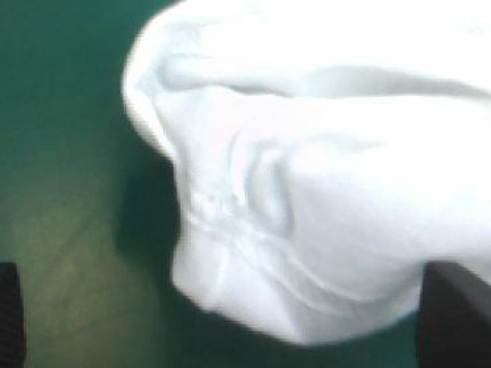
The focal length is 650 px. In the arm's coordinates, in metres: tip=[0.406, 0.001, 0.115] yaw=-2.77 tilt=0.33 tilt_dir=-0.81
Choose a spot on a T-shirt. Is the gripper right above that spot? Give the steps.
T-shirt: at (395, 184)
Where the gripper would land: (230, 299)
Error right in the image ≈ 0.030 m
Error up in the image ≈ 0.023 m
Image right, in the arm's axes = (cos(yaw), sin(yaw)) = (cos(-2.77), sin(-2.77)) = (-0.932, -0.363)
Image up, in the arm's axes = (-sin(yaw), cos(yaw)) = (0.363, -0.932)
Move = error right × image right + error up × image up = 0.030 × (-0.932, -0.363) + 0.023 × (0.363, -0.932) = (-0.020, -0.032) m
New position = tip + move = (0.406, 0.001) + (-0.020, -0.032) = (0.386, -0.031) m
Distance to move = √((-0.020)² + (-0.032)²) = 0.038 m
Lined up (within 0.02 m)? 0.038 ≥ 0.02, so no
